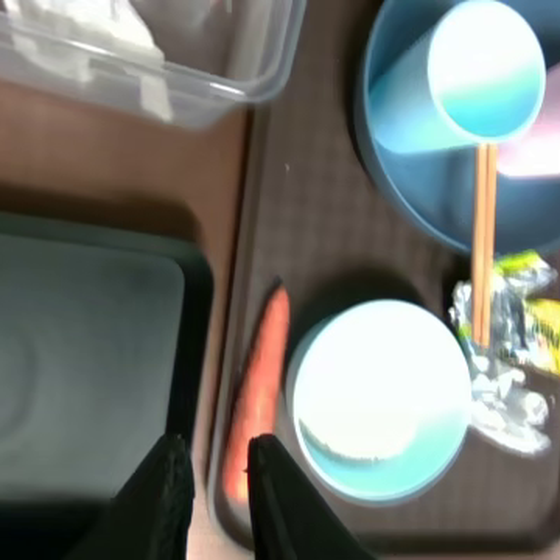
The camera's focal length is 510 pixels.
Prompt: Assuming x increases rightward, does the light-blue cup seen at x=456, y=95 have a smaller x-coordinate than the image's centre pixel?
Response: No.

Prompt: Between saying the light-blue cup is on the photo's right and saying it is on the photo's left, which is accurate, the second or the first?
Response: The first.

